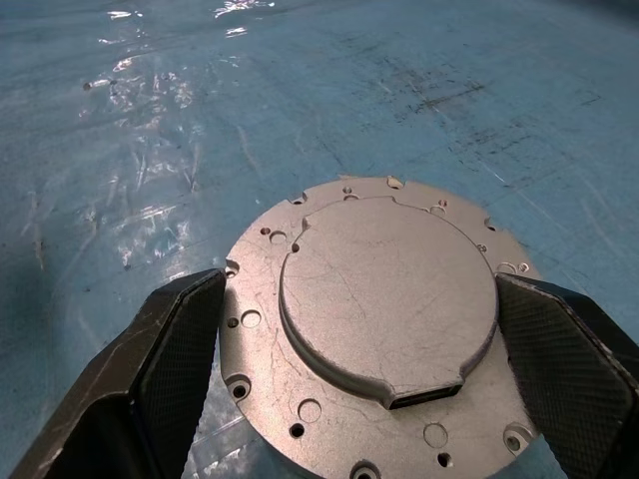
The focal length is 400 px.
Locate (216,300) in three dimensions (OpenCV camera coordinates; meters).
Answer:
(-0.023, 0.014, 0.094)

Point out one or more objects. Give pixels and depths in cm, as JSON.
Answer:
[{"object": "lid", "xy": [384, 299], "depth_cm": 9.2}]

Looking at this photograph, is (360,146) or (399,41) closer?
(360,146)

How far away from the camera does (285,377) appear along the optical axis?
0.277 feet

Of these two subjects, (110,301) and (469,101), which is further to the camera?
(469,101)

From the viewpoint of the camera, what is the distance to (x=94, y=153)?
219mm

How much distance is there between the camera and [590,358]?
0.066 meters

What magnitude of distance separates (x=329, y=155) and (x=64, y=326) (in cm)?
14.3

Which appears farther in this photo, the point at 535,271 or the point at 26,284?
the point at 26,284

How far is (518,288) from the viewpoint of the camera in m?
0.089

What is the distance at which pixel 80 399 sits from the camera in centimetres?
5.6

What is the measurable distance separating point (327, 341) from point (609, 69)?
29.2cm

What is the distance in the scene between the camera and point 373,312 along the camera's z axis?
0.294 feet

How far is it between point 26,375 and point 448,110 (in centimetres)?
24.0

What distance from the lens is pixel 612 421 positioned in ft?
0.199

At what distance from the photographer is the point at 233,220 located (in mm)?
181

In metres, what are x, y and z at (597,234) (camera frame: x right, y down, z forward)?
(0.121, -0.004, 0.167)

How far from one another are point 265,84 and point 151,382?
23.8cm
